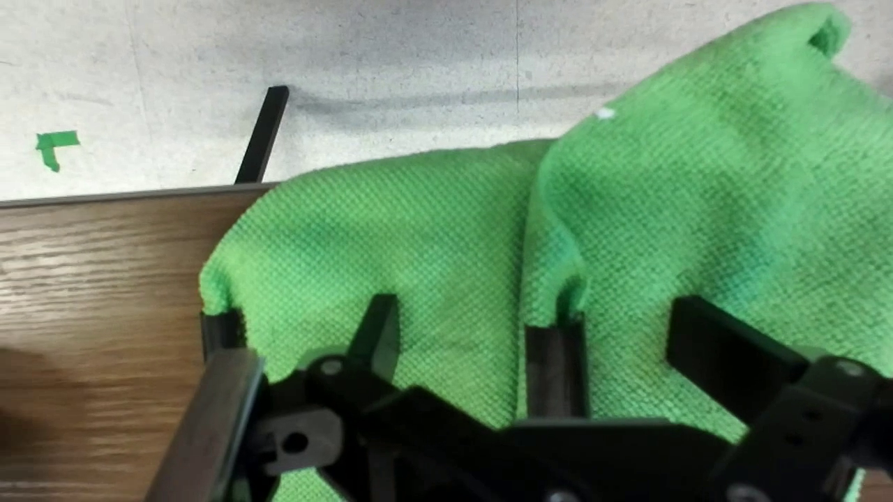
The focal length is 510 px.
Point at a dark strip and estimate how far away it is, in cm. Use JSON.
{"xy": [556, 369], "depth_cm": 14.3}
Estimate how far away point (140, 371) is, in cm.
17.9
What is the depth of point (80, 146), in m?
0.940
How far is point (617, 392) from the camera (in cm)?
15.2
